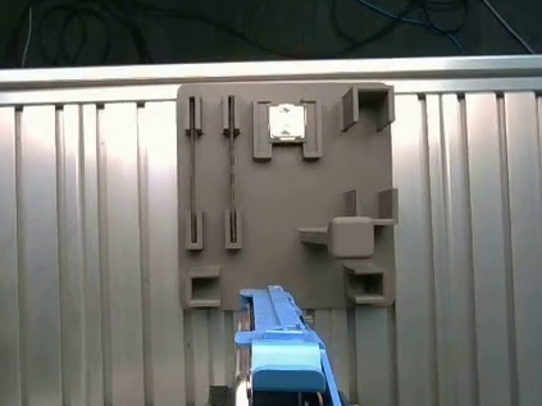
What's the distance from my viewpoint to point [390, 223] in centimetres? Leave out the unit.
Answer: 45.3
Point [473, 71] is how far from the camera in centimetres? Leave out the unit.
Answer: 51.6
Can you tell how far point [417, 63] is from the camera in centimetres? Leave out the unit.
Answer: 51.1
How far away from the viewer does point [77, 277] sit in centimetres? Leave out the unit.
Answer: 47.3
